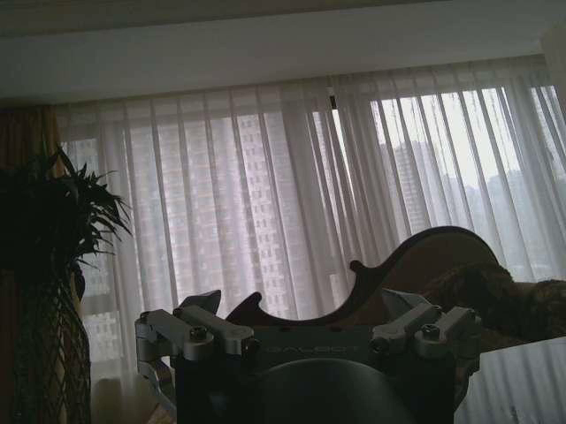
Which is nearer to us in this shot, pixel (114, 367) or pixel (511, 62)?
Pixel (114, 367)
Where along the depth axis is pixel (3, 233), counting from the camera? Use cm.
Roughly 146 cm
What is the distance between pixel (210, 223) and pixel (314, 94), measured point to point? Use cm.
Roughly 124 cm
